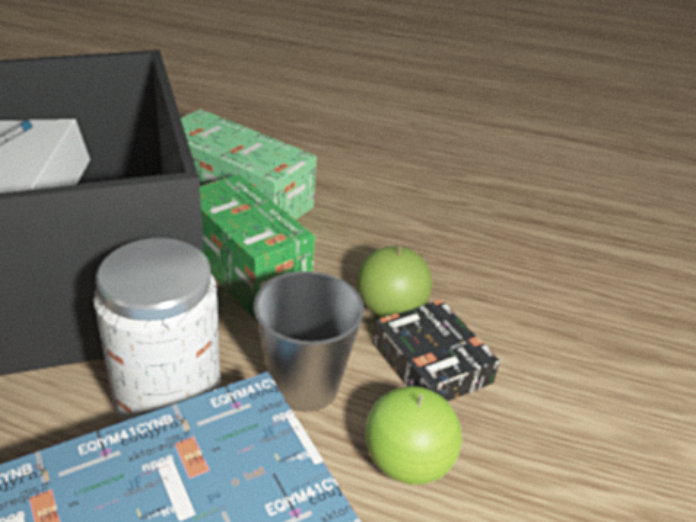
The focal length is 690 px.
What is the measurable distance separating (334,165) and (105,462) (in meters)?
0.517

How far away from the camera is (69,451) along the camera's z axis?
1.466 feet

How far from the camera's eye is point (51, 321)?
0.543 meters

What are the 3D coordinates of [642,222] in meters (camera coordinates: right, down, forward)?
(0.339, -0.045, 0.822)

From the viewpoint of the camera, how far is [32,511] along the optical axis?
41.2 cm

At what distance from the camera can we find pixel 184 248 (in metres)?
0.500

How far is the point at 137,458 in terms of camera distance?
0.448 meters

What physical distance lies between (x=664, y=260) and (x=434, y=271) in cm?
25.5

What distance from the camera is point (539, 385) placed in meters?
0.605

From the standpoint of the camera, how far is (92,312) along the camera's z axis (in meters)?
0.551

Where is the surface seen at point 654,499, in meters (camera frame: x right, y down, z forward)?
(0.222, 0.173, 0.526)

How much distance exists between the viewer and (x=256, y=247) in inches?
23.88

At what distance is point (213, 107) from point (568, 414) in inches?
25.39

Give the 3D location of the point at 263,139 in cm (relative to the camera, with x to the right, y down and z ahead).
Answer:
(-9.6, -13.8, 77.3)

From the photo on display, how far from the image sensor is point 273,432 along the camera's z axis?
47.4 cm

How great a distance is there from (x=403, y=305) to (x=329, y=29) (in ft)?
2.617
